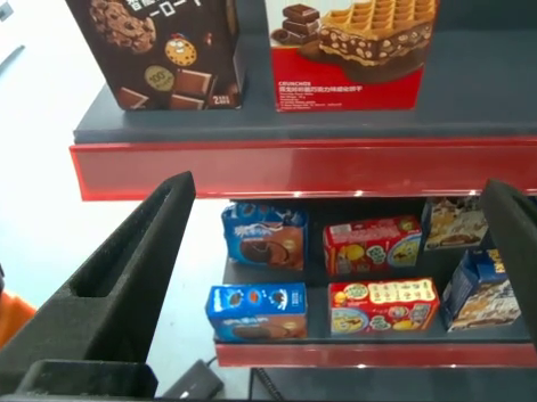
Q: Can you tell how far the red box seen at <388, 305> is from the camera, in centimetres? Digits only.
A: 50.8
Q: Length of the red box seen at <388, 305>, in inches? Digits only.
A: 5.8
